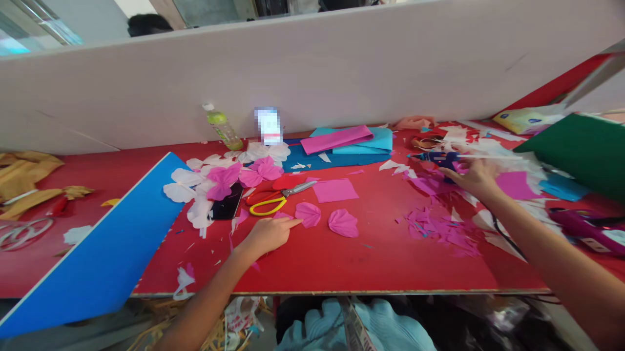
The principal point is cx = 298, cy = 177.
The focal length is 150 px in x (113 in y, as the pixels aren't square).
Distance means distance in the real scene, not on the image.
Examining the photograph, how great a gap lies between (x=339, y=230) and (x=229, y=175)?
1.198ft

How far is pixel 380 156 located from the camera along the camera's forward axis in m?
0.505

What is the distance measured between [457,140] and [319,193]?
20.12 inches

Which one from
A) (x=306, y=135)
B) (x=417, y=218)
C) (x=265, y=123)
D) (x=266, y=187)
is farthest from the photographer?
(x=306, y=135)

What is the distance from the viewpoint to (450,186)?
40.6 centimetres

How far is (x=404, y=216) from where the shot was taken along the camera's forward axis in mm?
356

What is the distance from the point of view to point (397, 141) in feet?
1.865

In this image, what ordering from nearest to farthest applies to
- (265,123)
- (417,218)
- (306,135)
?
(417,218)
(265,123)
(306,135)

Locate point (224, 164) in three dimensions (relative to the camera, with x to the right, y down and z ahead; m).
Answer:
(-0.257, -0.062, 0.535)

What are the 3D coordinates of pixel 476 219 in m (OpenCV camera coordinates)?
(0.399, 0.124, 0.341)

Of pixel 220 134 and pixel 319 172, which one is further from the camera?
pixel 220 134

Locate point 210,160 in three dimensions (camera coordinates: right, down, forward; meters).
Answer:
(-0.324, -0.083, 0.570)

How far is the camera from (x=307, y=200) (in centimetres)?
40.8

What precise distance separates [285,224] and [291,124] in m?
0.496

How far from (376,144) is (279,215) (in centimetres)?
43.8

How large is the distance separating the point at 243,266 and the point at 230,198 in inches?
9.44

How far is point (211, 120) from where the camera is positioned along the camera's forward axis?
50.5 cm

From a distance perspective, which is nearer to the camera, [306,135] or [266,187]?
[266,187]

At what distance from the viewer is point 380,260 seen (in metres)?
0.297

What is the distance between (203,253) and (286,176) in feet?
1.046

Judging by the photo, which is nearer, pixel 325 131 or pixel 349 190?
pixel 349 190

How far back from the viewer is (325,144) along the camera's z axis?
0.518 metres

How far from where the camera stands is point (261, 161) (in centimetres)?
51.8
